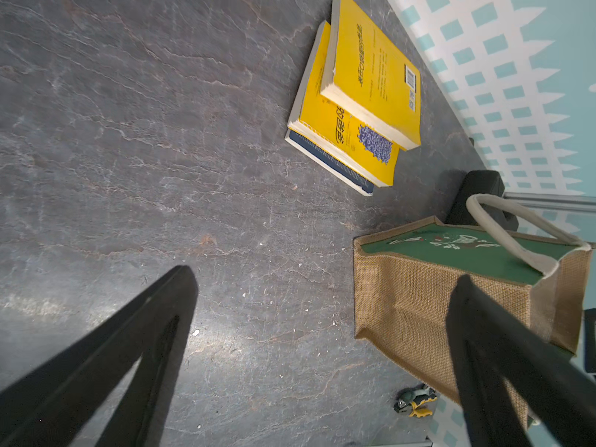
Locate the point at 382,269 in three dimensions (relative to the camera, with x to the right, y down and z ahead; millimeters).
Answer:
(129, 66, 392)

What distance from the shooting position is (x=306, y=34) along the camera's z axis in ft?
1.327

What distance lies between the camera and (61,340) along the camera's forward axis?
22.3cm

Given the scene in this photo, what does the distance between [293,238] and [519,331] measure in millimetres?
325

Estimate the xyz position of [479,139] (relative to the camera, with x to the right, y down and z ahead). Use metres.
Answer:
(0.444, -0.193, 0.630)

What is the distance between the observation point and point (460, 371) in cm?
9.0

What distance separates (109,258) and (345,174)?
329mm

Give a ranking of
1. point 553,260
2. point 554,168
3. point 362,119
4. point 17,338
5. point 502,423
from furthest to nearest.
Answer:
point 554,168, point 362,119, point 553,260, point 17,338, point 502,423

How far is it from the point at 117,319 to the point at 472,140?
77.7 centimetres

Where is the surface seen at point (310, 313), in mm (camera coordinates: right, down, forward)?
(20, 136, 413)

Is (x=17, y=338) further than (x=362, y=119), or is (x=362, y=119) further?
(x=362, y=119)

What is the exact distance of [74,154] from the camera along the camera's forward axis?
0.227 metres

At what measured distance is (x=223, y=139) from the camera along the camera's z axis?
0.319 metres

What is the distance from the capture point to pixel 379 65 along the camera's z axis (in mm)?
379

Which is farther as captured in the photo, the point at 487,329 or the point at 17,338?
the point at 17,338

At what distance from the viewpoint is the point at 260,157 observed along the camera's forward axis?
35.2 centimetres

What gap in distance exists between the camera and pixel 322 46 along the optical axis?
1.105 feet

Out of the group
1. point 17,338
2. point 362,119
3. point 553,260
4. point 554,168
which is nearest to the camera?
point 17,338

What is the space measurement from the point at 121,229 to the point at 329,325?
13.47 inches

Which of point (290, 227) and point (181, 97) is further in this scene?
point (290, 227)

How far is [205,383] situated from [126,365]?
11.47 inches

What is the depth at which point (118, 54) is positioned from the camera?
24.8 centimetres

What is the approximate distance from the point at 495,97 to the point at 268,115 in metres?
0.480
